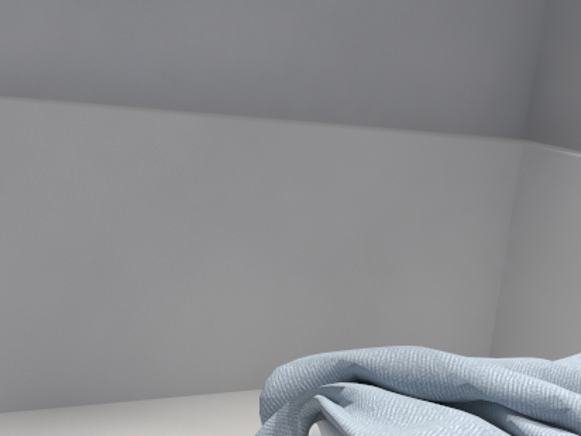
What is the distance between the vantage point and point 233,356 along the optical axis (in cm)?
422

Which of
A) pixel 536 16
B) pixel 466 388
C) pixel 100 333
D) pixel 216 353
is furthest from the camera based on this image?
pixel 536 16

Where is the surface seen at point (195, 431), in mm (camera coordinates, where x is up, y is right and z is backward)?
(-623, -275, -3823)

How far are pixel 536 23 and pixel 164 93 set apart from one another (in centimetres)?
183

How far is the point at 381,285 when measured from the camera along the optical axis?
4552 millimetres

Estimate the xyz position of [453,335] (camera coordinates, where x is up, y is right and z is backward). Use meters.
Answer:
(-0.45, 0.63, -4.83)

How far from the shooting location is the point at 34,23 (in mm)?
3691

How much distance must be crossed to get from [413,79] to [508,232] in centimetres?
72

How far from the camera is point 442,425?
2.44m

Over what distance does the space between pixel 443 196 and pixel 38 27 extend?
1.68 meters

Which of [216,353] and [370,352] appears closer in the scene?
[370,352]

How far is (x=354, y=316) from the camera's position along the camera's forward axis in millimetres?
4504

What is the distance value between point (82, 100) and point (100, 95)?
0.21 feet

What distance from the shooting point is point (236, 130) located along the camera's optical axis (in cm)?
404

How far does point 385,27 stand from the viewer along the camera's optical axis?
4.56 meters

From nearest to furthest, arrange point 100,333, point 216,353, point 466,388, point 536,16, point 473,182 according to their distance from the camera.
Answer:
point 466,388 < point 100,333 < point 216,353 < point 473,182 < point 536,16

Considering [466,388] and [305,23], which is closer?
[466,388]

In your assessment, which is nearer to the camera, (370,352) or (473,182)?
(370,352)

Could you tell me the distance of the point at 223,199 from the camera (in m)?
4.07

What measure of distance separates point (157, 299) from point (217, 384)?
397mm

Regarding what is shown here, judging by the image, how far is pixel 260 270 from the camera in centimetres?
421

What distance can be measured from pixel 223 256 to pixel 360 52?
941 mm

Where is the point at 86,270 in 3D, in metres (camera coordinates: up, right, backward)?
(-0.15, -0.60, -3.83)
